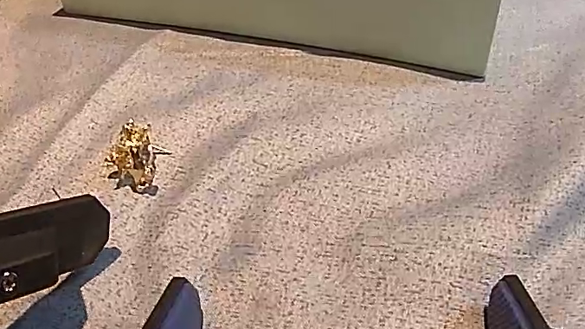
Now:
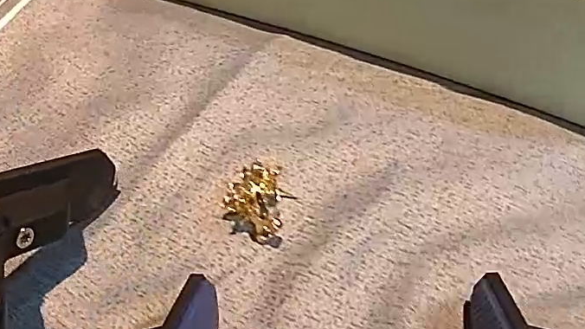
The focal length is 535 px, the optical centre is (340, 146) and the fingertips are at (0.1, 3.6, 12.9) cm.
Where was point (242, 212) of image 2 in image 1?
[122, 168]
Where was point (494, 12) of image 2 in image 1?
out of view
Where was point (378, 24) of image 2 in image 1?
[248, 8]
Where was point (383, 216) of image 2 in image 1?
[241, 158]
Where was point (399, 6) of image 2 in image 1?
out of view
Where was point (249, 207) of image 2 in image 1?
[125, 161]
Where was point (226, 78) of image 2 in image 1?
[114, 68]
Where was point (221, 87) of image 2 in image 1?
[109, 75]
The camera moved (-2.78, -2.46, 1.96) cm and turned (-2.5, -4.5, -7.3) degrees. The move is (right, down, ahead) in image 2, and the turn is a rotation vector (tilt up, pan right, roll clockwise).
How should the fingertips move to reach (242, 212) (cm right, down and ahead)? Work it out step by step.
Match in image 1: (122, 168)
Lens distortion: large, but it mostly cancels out here
Without the rotation = (122, 168) rotated by (2.5, 4.5, 7.3) degrees = (170, 120)
Shift in y = 120 - 212 = -92 px
Pixels from centre = 120 - 146 = -26 px
Depth = (focal length * move down - pixels from centre * move ahead) / shift = (535 * (-2.46) - (-26) * 1.96) / (-92) = (-1316.1 - (-50.96)) / (-92) = -1265.14 / (-92) = 13.8 cm
Right of the camera = (x - centre x) * depth / focal length = (242 - 340) * 13.8 / 535 = -2.5 cm
Down from the camera = (y - centre y) * depth / focal length = (212 - 146) * 13.8 / 535 = 1.7 cm
From the fingertips = (right, down, depth) - fingertips = (-2.5, 1.7, 13.8) - (0.1, 3.6, 12.9) = (-2.6, -1.9, 0.9) cm
Between the fingers? maybe
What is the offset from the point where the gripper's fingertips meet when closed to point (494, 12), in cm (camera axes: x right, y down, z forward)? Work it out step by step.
Match in image 1: out of view, so can't triangulate
Estimated depth ~ 15.7 cm
Right of the camera ~ 4.8 cm
Down from the camera ~ -4.1 cm
From the fingertips = (right, down, depth) - fingertips = (4.8, -4.1, 15.7) - (0.1, 3.6, 12.9) = (4.7, -7.7, 2.8) cm
Between the fingers? no
